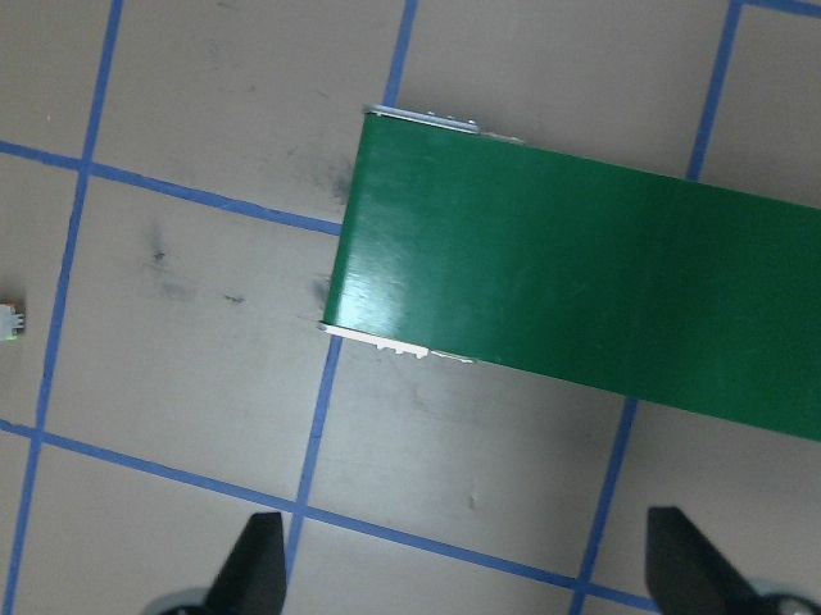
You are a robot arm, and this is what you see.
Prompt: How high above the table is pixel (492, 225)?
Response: about 0.07 m

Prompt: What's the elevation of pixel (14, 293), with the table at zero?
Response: about 0.00 m

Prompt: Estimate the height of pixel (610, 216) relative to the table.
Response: about 0.07 m

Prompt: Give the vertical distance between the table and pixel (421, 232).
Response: about 0.07 m

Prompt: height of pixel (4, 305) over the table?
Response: about 0.02 m

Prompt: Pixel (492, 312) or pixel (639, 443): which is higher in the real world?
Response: pixel (492, 312)

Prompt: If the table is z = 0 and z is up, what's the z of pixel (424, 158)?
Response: about 0.07 m

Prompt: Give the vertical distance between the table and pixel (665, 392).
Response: about 0.07 m

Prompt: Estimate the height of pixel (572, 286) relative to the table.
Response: about 0.07 m

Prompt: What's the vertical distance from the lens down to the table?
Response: about 0.48 m

